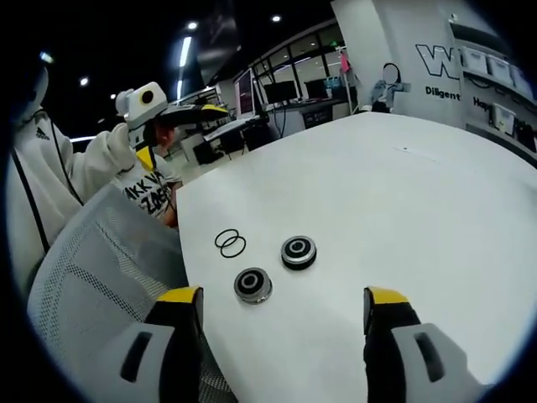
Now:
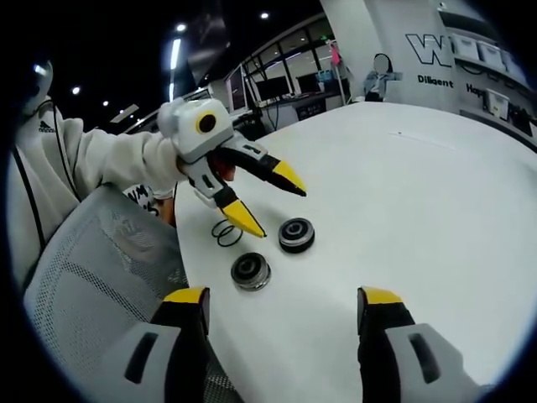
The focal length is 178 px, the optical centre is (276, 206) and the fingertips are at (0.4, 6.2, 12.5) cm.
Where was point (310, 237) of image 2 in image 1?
[312, 255]
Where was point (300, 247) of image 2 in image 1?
[302, 265]
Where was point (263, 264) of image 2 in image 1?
[266, 279]
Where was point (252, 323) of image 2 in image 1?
[253, 335]
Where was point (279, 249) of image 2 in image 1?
[282, 265]
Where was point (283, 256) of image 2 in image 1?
[285, 272]
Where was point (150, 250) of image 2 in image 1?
[151, 254]
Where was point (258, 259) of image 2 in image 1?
[261, 274]
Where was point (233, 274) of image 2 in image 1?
[236, 287]
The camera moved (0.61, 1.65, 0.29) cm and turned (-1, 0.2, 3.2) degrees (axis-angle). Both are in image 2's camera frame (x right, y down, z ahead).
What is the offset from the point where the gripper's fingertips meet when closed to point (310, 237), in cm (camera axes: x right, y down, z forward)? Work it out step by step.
Same point in image 1: (312, 255)
Lens distortion: too large to triangulate
Depth ≈ 19.2 cm
Right of the camera = (x - centre x) · depth / focal length = (310 - 276) · 19.2 / 178 = 3.7 cm
Down from the camera = (y - centre y) · depth / focal length = (237 - 206) · 19.2 / 178 = 3.3 cm
Offset = (right, down, depth) - fingertips = (3.7, 3.3, 19.2) - (0.4, 6.2, 12.5) = (3.3, -2.9, 6.7) cm
Between the fingers? no
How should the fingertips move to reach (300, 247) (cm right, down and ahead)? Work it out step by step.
Same point in image 1: (302, 265)
Lens distortion: too large to triangulate
Depth ≈ 19.0 cm
Right of the camera ≈ 2.7 cm
Down from the camera ≈ 4.5 cm
Offset = (right, down, depth) - fingertips = (2.7, 4.5, 19.0) - (0.4, 6.2, 12.5) = (2.3, -1.7, 6.5) cm
Between the fingers? no
